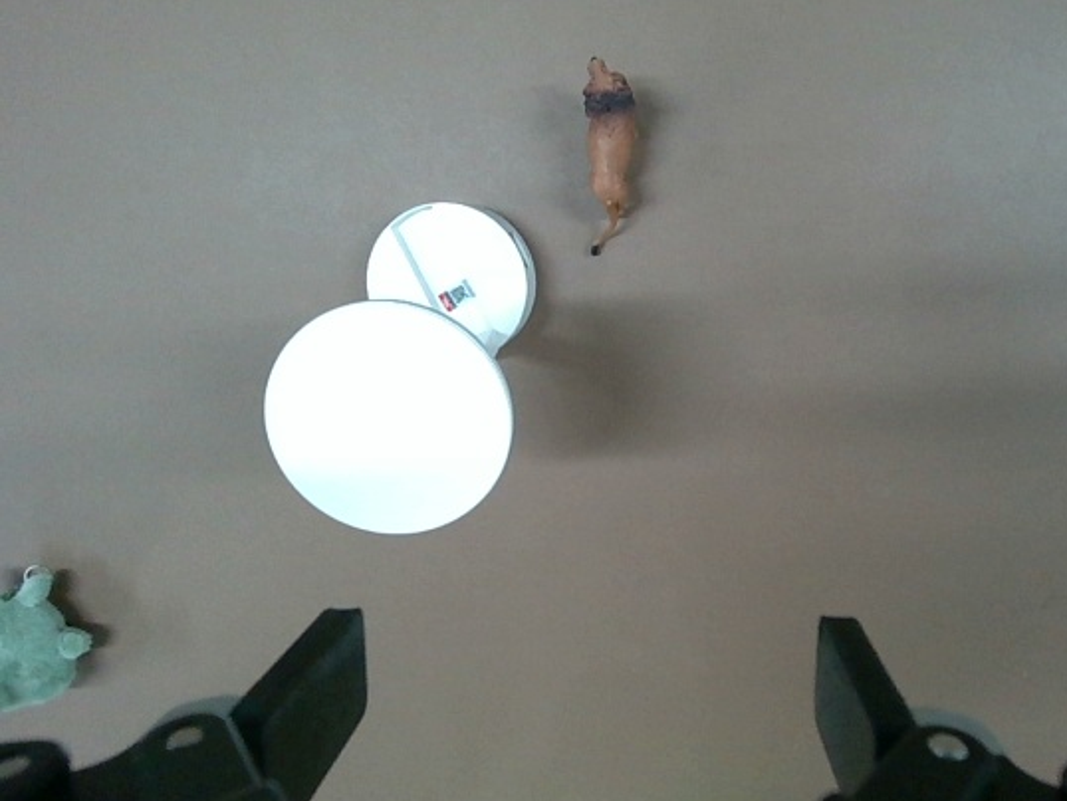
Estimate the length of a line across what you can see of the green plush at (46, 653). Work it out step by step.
Real span ≈ 11.0 cm
Edge pixels: (46, 568), (46, 700)
Apparent span = 700 - 568 = 132 px
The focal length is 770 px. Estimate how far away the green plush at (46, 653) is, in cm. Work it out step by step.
Depth = focal length * real span / apparent span = 770 * 11.0 / 132 = 64.2 cm
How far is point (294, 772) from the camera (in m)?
0.121
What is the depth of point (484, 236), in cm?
54.5
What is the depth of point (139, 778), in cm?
9.9
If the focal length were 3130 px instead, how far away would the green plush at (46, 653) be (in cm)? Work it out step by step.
Depth = focal length * real span / apparent span = 3130 * 11.0 / 132 = 260.8 cm
